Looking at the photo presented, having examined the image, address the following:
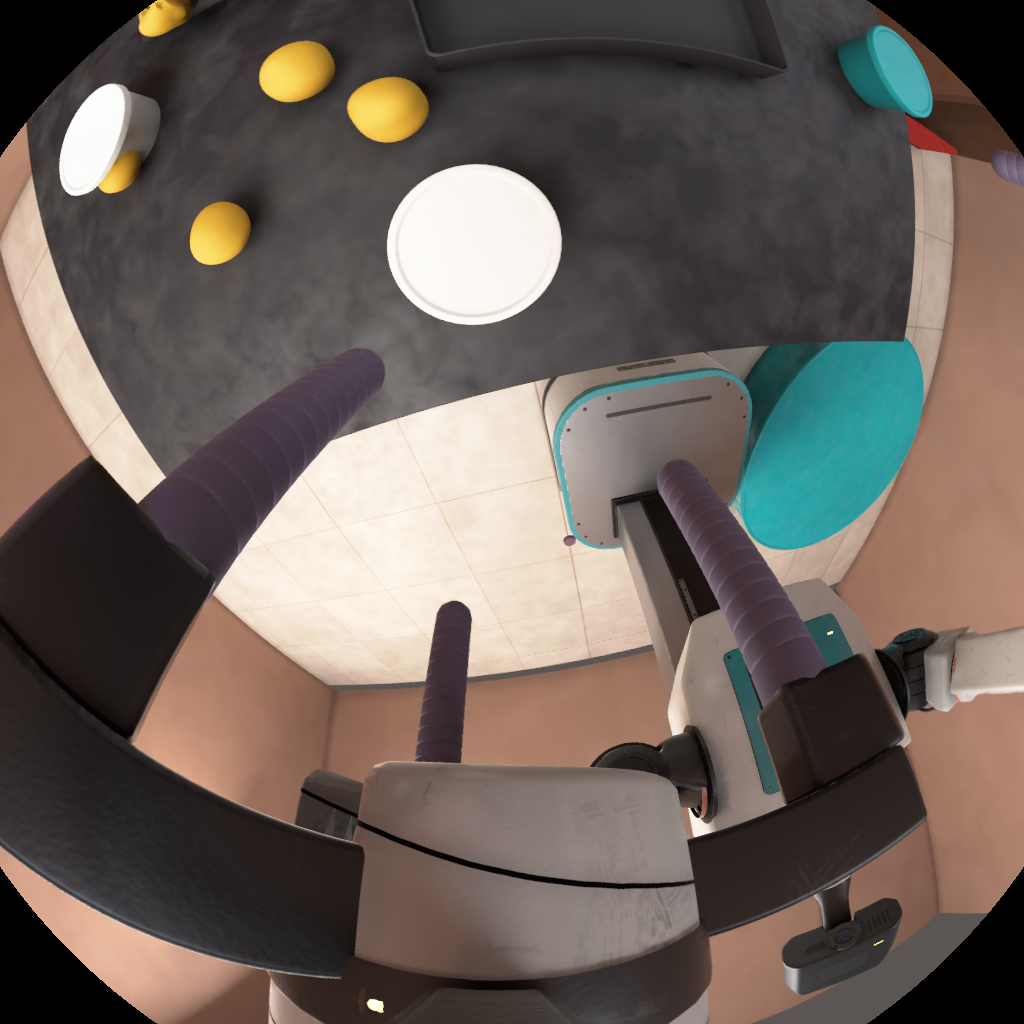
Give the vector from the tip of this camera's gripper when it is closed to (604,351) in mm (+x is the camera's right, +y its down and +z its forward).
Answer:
(86, -135, 163)

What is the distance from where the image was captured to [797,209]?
19.1 centimetres

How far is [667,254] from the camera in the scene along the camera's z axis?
0.241 metres

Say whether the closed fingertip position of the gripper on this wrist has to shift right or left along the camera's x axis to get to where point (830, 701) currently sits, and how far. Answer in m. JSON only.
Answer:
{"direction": "right", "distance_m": 0.066}

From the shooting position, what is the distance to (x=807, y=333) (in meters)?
0.278

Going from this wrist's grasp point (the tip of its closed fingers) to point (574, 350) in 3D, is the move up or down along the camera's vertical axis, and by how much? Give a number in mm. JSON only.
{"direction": "up", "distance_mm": 134}

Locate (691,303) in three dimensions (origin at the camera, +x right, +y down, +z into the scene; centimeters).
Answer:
(15.8, -18.4, 27.0)

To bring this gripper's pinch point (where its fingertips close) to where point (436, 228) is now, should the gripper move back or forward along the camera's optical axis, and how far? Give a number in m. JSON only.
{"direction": "forward", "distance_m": 0.032}

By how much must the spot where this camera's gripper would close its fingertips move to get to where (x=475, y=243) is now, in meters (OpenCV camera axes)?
(-0.017, -0.152, 0.040)

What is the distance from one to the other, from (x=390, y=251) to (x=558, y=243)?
0.327ft

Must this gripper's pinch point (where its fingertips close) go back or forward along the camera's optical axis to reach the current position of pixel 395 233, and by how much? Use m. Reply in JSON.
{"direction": "forward", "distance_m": 0.030}

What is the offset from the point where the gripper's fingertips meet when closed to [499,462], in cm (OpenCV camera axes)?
(-3.3, -14.4, 98.9)

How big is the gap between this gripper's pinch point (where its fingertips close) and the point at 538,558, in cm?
131.9

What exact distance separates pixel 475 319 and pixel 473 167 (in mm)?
98

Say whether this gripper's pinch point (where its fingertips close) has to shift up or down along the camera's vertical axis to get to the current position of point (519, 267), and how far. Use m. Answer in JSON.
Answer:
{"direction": "up", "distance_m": 0.141}

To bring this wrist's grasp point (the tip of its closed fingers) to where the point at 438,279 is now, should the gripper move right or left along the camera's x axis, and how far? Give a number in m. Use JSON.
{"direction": "left", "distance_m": 0.040}

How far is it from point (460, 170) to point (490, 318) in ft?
0.320

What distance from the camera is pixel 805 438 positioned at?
88.9cm

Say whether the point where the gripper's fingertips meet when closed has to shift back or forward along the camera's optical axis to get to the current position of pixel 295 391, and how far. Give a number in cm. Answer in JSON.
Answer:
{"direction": "back", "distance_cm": 7.6}

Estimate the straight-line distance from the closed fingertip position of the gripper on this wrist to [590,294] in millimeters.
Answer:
225
